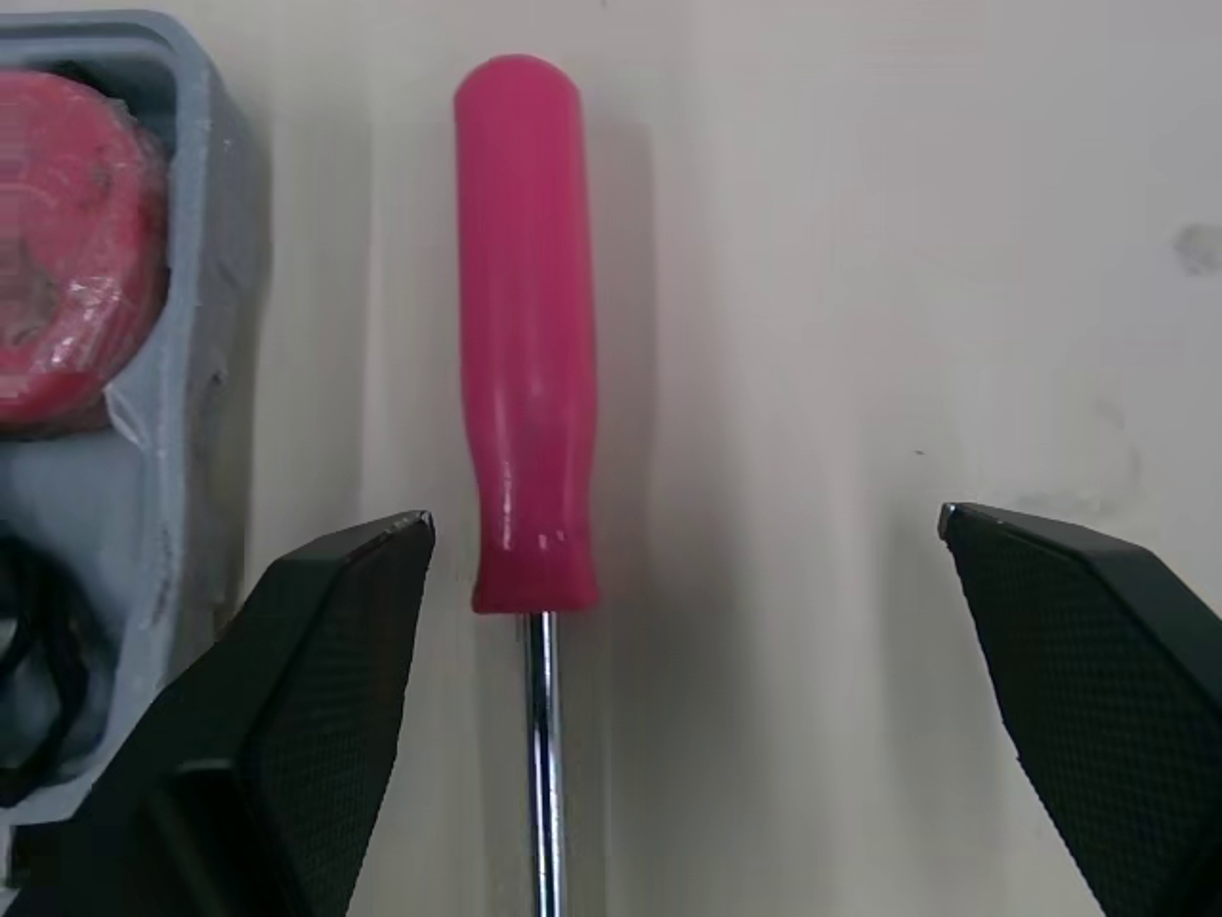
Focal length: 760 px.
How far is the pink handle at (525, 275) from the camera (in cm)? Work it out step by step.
Real size ≈ 8.6 cm
Edges: (520, 56), (535, 611)
Size in pixels = √((535 − 520)² + (611 − 56)²) = 555 px
Distance = focal length × real size ÷ size in pixels = 760 × 8.6 ÷ 555 = 11.8 cm
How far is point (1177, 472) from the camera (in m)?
0.116
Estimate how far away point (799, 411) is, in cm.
12.3
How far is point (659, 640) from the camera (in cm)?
11.6
